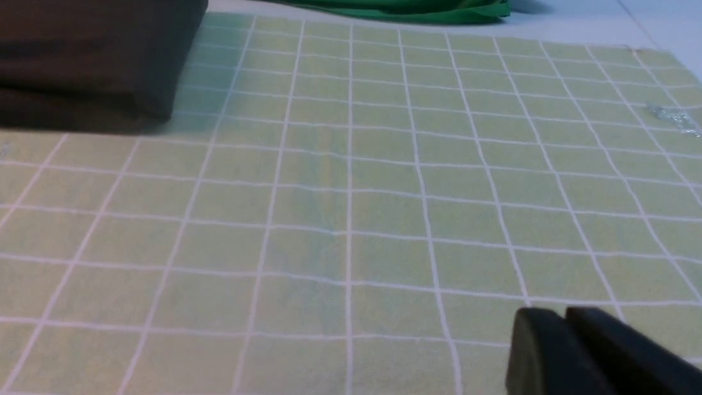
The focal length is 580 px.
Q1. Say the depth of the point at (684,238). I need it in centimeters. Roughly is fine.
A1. 37 cm

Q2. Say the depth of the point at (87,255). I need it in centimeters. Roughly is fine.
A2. 30 cm

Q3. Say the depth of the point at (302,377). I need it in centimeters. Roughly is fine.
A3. 26 cm

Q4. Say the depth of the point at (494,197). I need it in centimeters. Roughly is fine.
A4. 38 cm

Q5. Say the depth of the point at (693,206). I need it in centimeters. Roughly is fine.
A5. 40 cm

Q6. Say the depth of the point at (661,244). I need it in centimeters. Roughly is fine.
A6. 36 cm

